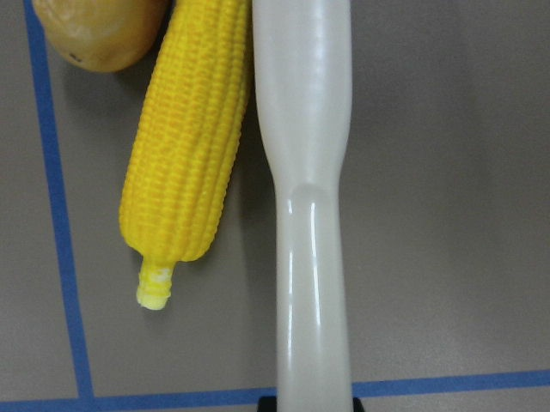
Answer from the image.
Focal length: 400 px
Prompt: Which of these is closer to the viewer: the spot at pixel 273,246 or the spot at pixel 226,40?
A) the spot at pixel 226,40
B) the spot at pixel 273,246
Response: A

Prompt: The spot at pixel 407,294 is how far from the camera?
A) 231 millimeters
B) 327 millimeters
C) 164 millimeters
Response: A

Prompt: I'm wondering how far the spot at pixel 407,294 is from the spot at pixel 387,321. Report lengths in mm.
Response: 20 millimeters.

